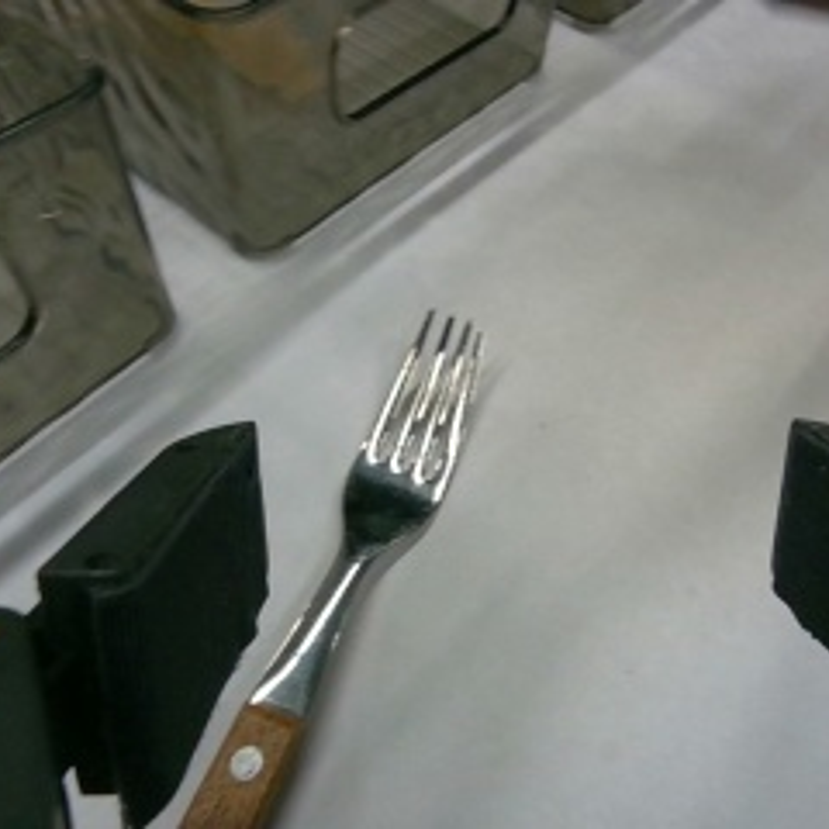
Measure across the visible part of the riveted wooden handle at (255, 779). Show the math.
Real size ~ 1.3 cm
Endpoints: (216, 760), (278, 791)
Size in the image = sqrt((278 - 216)**2 + (791 - 760)**2) = 69 px
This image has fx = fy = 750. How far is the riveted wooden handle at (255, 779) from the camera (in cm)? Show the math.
Depth = focal length * real size / size in the image = 750 * 1.3 / 69 = 14.1 cm
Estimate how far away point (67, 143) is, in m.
0.147
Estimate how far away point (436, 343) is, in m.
0.215
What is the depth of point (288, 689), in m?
0.159
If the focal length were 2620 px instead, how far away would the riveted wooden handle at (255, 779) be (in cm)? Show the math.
Depth = focal length * real size / size in the image = 2620 * 1.3 / 69 = 49.4 cm
